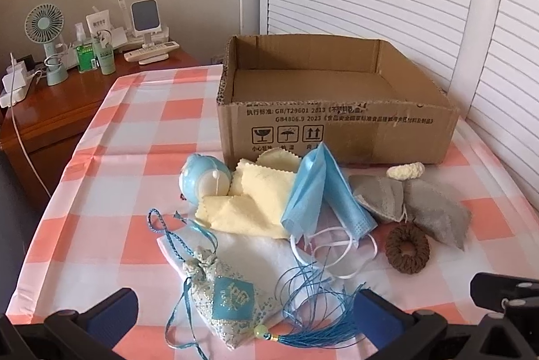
Prompt: Which is it for the blue face mask near (320, 180) to reach the cardboard box near (290, 91): farther from the camera, or closer to it? Return JSON.
Response: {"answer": "farther"}

Prompt: Which is true of the wooden nightstand near (53, 118) compared with the blue face mask near (320, 180): it is farther from the camera, or it is closer to the camera? Return JSON.
Response: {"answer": "farther"}

Prompt: Is the blue-white round toy near (204, 176) less than 2 cm in width? Return JSON.
Response: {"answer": false}

Prompt: In this photo, would you say the blue-white round toy near (204, 176) is down or up from the wooden nightstand near (53, 118)? Return JSON.
Response: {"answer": "down"}

Prompt: Regarding the picture, is the blue face mask near (320, 180) down or up from the cardboard box near (290, 91)? Return JSON.
Response: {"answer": "down"}

Prompt: Taking the blue face mask near (320, 180) as the fixed target, in which direction, right or left, must the wooden nightstand near (53, 118) travel within the frame? Return JSON.
Response: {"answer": "right"}

